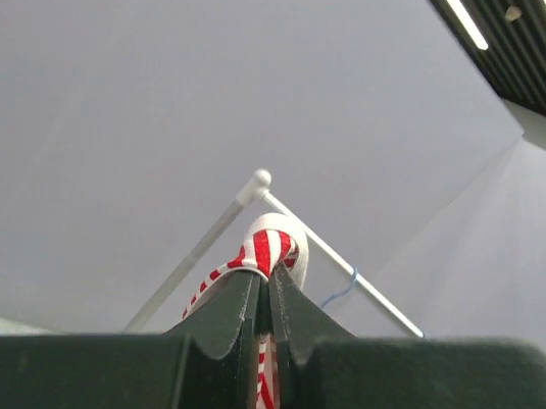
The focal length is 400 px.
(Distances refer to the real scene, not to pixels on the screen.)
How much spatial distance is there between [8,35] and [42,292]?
1.612 ft

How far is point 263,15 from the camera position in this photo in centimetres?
68.9

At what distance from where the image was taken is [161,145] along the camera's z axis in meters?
0.743

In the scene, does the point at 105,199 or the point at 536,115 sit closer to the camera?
the point at 105,199

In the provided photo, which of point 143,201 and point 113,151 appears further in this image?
point 143,201

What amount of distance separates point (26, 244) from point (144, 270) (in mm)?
233

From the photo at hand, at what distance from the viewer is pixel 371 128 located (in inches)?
33.95

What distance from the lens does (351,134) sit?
0.855 m

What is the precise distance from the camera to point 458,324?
0.860m

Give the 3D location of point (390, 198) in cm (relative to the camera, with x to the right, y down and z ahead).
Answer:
(28.6, -1.5, 98.0)

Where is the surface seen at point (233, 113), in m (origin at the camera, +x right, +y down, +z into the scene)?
(-0.075, -0.170, 0.755)

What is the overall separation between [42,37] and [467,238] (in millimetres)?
929

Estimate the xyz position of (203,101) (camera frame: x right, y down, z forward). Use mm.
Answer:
(-125, -186, 728)

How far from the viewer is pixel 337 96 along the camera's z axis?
2.631ft

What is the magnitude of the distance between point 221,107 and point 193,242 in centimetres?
30.0

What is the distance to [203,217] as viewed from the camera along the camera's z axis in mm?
848

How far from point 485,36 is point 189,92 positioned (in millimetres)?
3364

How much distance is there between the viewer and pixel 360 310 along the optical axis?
1.061 metres

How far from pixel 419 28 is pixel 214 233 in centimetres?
55.5

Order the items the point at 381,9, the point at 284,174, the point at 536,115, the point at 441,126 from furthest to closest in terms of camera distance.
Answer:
the point at 536,115, the point at 441,126, the point at 284,174, the point at 381,9

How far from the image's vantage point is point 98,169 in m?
0.725

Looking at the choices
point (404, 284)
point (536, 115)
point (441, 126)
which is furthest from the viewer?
point (536, 115)

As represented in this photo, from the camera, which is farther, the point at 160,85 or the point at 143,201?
the point at 143,201
